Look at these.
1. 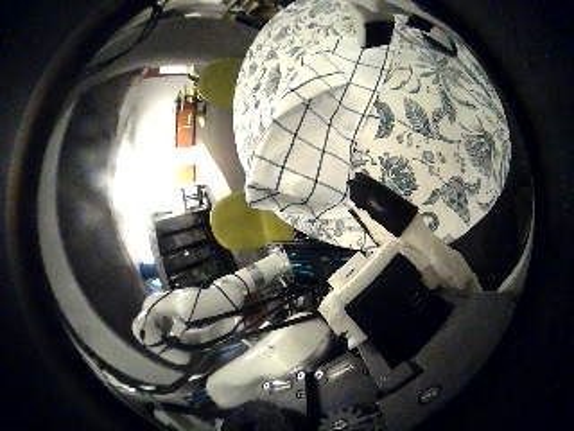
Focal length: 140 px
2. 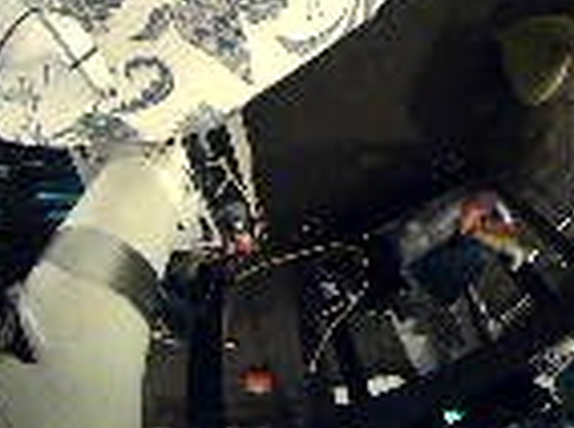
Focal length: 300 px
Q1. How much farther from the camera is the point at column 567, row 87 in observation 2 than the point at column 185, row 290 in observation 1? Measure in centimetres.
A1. 72.3 centimeters

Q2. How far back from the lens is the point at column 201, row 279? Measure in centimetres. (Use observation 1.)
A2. ~282.3 centimeters

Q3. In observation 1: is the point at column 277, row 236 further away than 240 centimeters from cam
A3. no

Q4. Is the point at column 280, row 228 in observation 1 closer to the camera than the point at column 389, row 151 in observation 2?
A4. yes

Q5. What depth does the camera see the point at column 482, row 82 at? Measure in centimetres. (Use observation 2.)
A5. ~101.4 centimeters

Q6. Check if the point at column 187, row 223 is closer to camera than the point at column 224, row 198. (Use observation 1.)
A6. no

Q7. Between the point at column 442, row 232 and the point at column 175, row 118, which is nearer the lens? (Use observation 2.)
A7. the point at column 175, row 118

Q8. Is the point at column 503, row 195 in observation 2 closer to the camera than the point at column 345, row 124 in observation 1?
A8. no

